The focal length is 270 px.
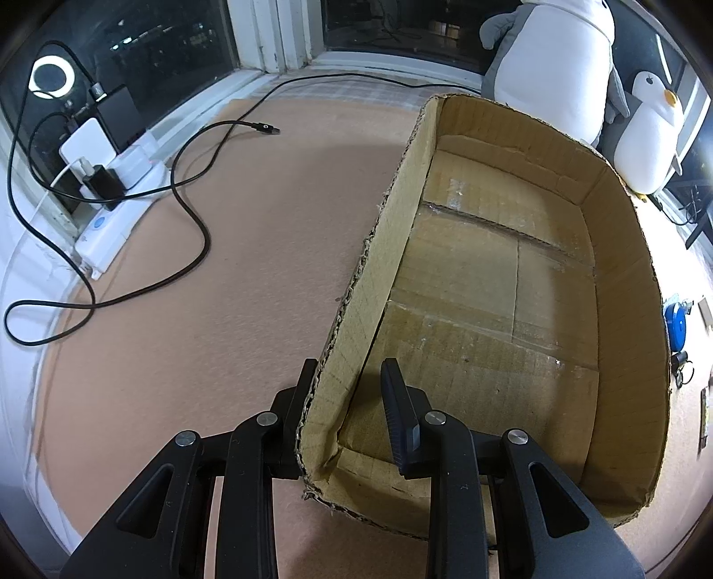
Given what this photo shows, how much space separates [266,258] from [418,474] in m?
0.148

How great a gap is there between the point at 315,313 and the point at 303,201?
90 millimetres

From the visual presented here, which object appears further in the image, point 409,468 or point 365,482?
point 365,482

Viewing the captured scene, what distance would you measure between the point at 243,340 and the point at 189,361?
0.038 meters

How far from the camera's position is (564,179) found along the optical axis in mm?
176

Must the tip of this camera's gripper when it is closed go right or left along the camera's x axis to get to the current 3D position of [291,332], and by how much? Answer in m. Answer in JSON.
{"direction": "left", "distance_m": 0.032}

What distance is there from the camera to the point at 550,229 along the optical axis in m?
0.170

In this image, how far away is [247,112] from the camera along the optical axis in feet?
0.890

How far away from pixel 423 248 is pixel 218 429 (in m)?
0.159

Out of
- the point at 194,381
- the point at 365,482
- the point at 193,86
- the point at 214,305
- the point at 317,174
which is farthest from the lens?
the point at 193,86

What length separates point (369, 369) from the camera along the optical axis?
13.1 centimetres

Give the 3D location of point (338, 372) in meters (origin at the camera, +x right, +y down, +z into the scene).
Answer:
(-0.004, 0.026, 0.090)

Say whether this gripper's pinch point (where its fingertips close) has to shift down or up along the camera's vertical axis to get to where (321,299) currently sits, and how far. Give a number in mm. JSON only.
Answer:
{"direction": "up", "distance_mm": 33}

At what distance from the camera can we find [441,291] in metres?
0.150

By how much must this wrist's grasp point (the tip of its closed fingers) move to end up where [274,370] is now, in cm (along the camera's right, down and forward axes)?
(-4.0, 0.5, 0.7)

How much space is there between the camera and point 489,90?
0.243 m

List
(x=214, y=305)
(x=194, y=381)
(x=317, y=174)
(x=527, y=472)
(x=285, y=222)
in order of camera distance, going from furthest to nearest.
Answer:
(x=317, y=174)
(x=285, y=222)
(x=214, y=305)
(x=194, y=381)
(x=527, y=472)

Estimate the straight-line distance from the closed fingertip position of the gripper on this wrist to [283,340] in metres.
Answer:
0.040

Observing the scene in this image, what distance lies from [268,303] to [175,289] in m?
0.073

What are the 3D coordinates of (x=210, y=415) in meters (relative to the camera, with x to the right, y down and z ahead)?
(-0.077, 0.066, 0.126)

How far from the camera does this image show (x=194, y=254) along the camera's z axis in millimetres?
174

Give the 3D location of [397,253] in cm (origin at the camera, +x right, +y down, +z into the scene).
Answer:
(2.5, -2.3, 14.3)

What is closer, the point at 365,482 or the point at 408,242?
the point at 365,482

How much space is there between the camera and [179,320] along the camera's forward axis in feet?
0.496

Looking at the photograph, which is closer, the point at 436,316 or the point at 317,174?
the point at 436,316

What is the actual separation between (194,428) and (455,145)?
28.8 centimetres

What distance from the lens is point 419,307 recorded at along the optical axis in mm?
146
